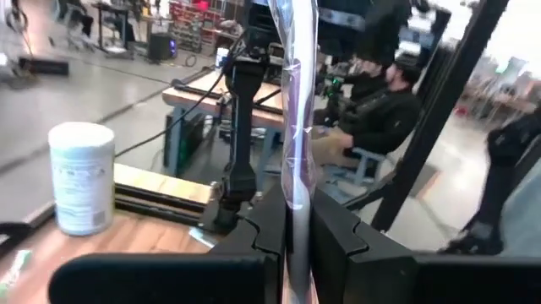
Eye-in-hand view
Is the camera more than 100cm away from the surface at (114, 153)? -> No
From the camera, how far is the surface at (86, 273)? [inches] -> 1.4in
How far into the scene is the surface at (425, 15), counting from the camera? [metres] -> 0.244m
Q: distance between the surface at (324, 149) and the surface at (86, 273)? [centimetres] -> 188.7cm
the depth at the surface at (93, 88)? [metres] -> 3.766m
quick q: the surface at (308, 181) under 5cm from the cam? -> No
